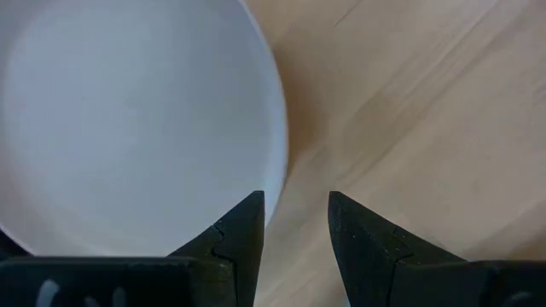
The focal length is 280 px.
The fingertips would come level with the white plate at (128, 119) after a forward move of 4.4 cm.
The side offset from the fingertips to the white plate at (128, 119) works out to 8.6 cm left.
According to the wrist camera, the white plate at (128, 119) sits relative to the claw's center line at 2.4 cm up.
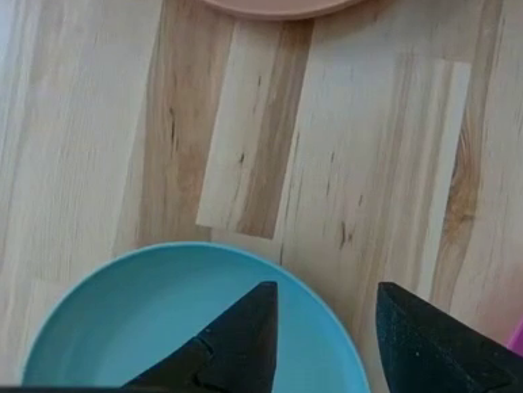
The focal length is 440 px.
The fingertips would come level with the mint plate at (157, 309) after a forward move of 11.5 cm.
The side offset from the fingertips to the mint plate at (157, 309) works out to 8.5 cm left.
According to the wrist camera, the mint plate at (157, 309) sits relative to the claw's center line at 7.0 cm down.
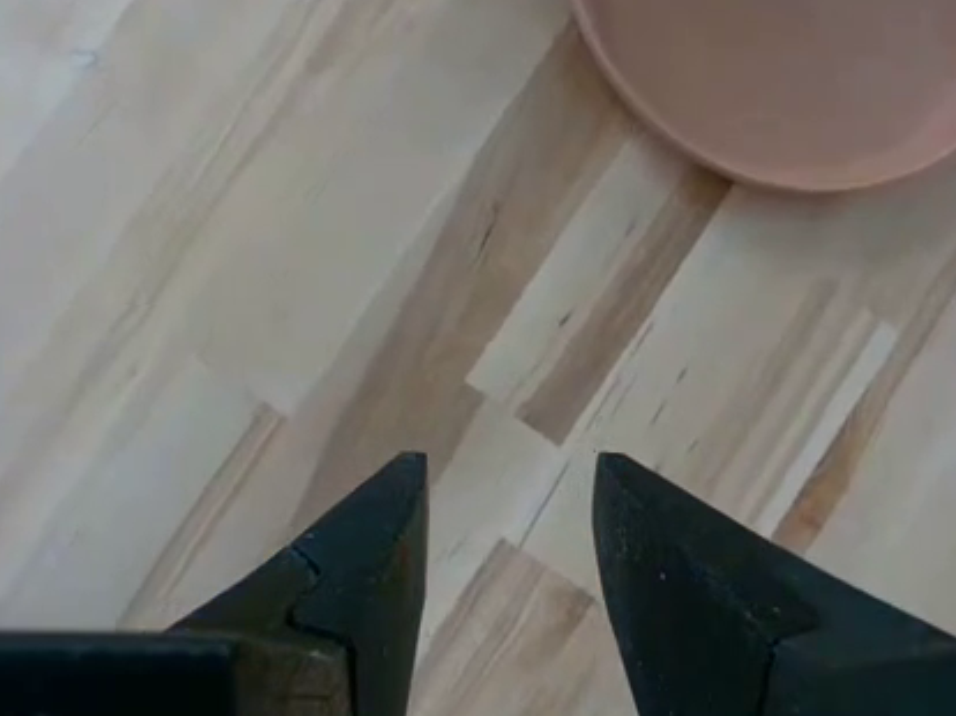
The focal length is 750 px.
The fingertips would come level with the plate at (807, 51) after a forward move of 21.9 cm.
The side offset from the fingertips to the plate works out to 12.8 cm right.
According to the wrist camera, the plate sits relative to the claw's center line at 6.9 cm up.
